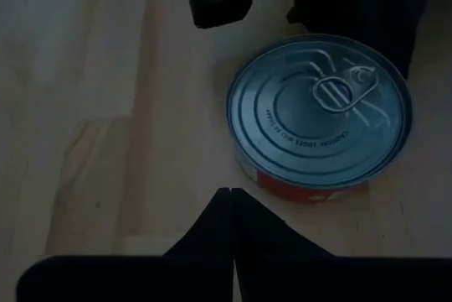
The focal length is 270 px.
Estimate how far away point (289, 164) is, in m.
0.124
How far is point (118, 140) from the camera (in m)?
0.183
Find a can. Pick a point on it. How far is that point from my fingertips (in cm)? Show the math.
Where the fingertips would meet: pixel (230, 198), depth ≈ 10.9 cm
Can: pixel (321, 107), depth ≈ 13.0 cm
Ahead = object depth - fingertip depth = 13.0 - 10.9 = 2.1 cm
Right of the fingertips ≈ 4.6 cm
Down from the fingertips ≈ -4.0 cm
Total distance = sqrt(ahead^2 + right^2 + down^2) = sqrt(2.1^2 + 4.6^2 + (-4.0)^2) = 6.4 cm
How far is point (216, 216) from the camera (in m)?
0.077
